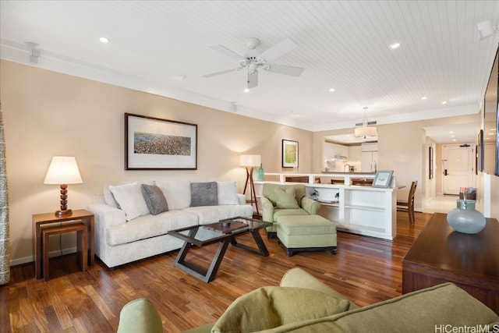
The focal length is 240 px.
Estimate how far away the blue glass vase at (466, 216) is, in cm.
175.7
